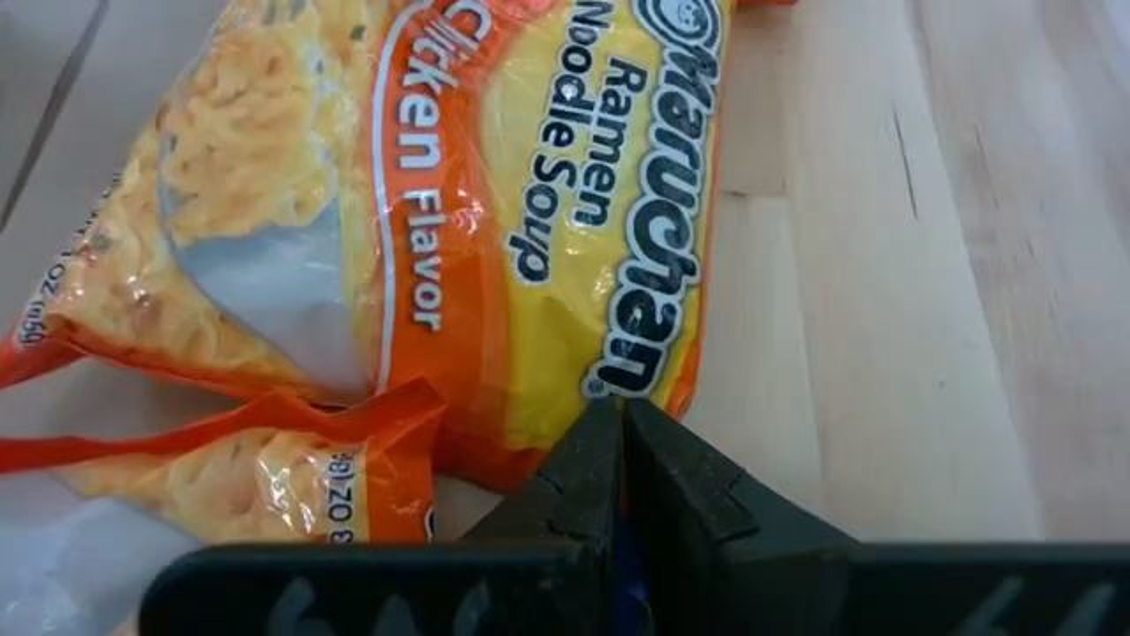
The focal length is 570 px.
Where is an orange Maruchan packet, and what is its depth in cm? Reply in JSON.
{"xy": [406, 209], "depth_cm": 8.9}
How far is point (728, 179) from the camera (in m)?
0.140
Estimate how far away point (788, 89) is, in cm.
15.4
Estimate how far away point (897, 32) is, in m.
0.167
